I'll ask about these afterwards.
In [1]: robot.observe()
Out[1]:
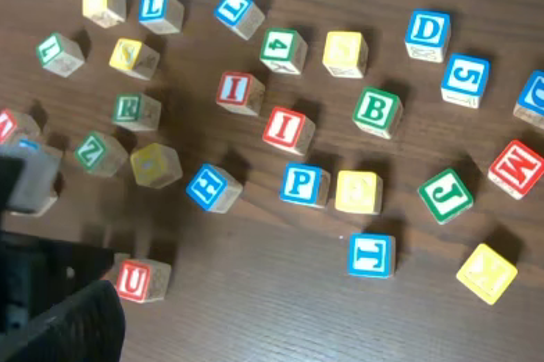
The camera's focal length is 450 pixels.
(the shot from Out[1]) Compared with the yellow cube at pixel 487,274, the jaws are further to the left in the image.
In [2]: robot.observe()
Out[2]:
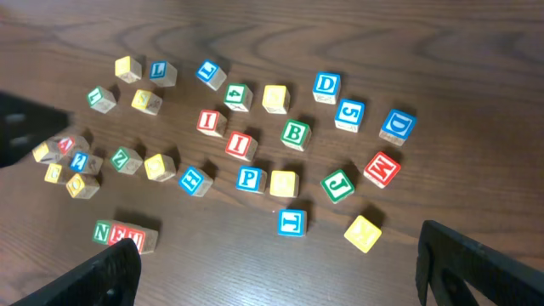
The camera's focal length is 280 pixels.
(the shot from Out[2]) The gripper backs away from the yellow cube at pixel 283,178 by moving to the left.
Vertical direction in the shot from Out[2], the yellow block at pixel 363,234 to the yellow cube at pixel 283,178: up.
